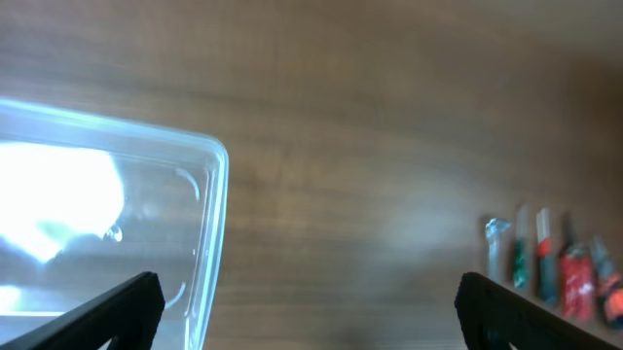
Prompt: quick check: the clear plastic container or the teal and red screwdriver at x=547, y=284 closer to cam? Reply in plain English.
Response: The clear plastic container, I think.

